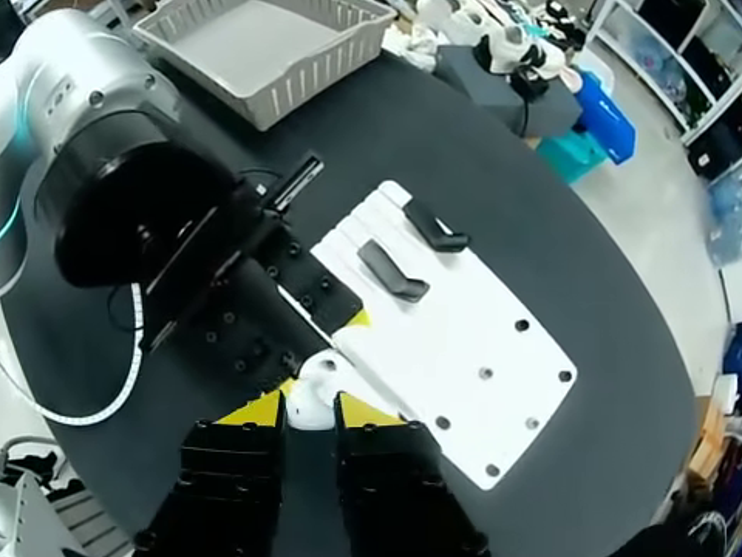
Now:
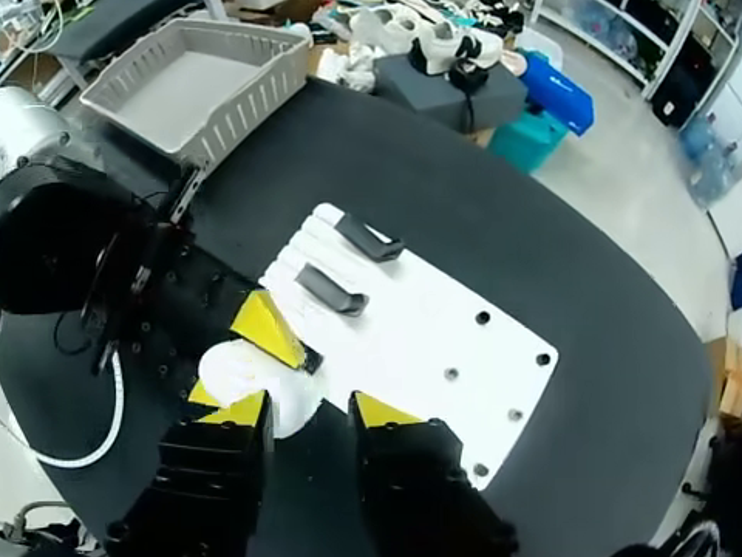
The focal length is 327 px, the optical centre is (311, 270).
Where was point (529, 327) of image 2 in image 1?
[558, 343]
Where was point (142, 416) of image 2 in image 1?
[161, 377]
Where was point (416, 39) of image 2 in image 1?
[486, 36]
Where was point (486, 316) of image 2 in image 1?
[525, 324]
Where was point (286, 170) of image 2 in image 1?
[353, 139]
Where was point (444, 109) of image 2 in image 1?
[502, 109]
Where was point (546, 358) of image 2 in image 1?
[568, 375]
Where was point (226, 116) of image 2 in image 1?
[301, 72]
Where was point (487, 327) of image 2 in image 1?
[524, 335]
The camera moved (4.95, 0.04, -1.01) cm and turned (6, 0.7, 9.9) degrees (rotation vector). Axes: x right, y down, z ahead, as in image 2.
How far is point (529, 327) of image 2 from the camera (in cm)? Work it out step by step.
Match in image 1: (558, 343)
Lens distortion: too large to triangulate
Depth ≈ 27.3 cm
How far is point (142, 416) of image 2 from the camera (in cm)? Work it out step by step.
Match in image 1: (161, 377)
Lens distortion: too large to triangulate
Depth ≈ 29.5 cm
